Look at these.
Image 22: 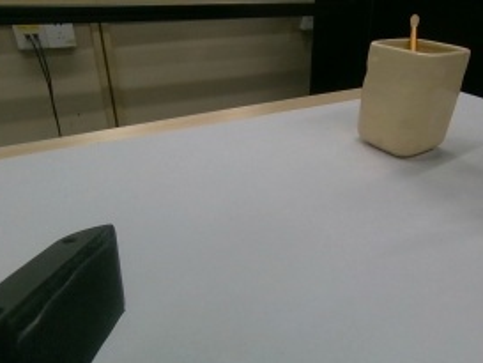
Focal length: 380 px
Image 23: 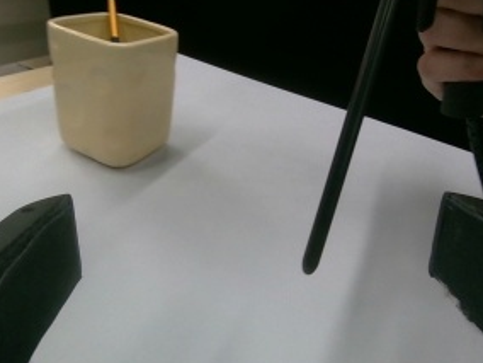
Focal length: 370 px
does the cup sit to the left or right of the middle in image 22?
Right
